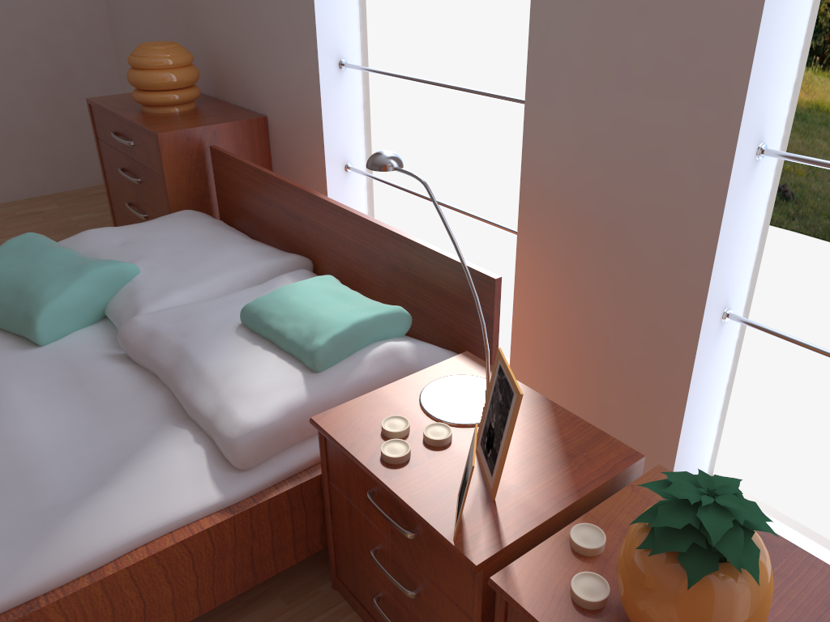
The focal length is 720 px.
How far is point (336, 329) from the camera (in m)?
1.580
